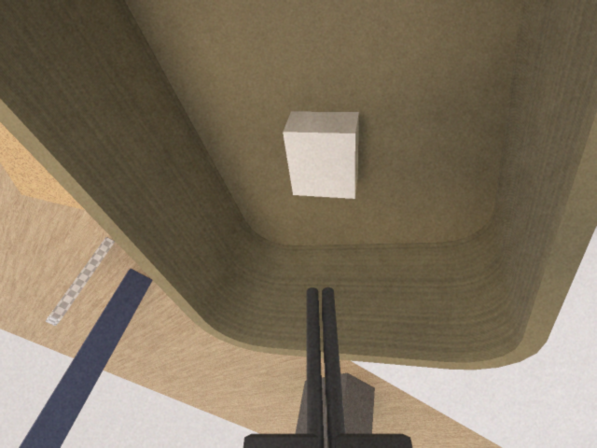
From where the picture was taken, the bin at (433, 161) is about 16.8 centimeters away.
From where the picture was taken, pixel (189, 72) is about 16.0 centimeters away.
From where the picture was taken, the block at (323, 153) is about 15.7 centimeters away.
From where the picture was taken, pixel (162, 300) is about 222.2 centimeters away.
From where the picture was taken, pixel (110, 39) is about 13.5 centimeters away.
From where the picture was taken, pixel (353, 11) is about 12.9 centimeters away.
